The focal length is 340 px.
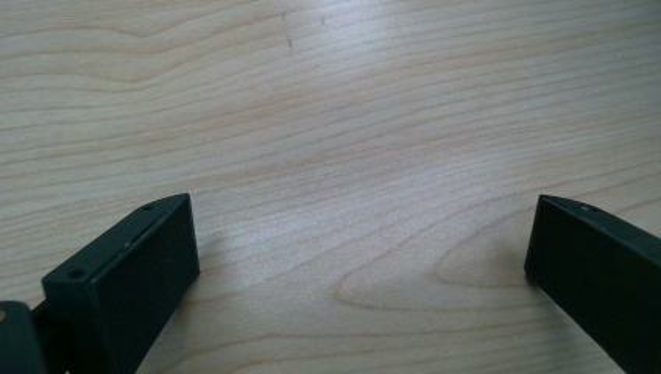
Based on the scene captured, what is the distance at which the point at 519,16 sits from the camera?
0.154 metres

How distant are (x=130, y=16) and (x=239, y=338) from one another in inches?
5.93

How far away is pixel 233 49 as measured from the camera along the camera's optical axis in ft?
0.474

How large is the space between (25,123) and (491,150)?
0.579 feet

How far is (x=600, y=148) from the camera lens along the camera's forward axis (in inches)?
4.86

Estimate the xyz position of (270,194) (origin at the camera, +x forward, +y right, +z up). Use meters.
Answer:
(0.116, -0.020, -0.002)

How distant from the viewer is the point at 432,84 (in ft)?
0.446

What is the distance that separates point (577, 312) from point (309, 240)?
72mm

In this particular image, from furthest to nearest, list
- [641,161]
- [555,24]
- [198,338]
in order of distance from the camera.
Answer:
[555,24] > [641,161] > [198,338]

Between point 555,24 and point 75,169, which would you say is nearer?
point 75,169

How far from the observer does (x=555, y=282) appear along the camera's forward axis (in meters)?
0.082

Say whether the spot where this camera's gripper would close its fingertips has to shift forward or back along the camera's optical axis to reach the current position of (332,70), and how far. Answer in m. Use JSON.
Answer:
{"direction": "forward", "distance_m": 0.026}

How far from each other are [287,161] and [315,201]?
1.9 centimetres

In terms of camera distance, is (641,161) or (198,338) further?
(641,161)

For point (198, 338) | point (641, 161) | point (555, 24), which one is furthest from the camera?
point (555, 24)

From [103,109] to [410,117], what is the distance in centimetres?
11.9

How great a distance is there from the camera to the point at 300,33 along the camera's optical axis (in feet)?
0.488

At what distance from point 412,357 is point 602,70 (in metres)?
0.139

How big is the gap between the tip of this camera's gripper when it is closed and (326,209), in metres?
0.011

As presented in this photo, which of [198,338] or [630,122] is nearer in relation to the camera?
[198,338]

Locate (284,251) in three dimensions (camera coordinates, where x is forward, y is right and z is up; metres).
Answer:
(0.109, -0.015, -0.021)

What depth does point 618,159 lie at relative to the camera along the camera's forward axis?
0.398 feet

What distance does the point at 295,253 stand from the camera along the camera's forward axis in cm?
10.9

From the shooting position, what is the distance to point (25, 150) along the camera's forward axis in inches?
4.85

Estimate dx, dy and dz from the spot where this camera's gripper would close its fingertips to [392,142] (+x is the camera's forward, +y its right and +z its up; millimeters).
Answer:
(11, 13, 24)

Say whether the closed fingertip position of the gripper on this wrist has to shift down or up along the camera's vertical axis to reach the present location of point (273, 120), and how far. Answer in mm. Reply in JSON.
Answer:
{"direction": "up", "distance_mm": 33}

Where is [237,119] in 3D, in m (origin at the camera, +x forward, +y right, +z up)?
(0.129, -0.035, 0.026)
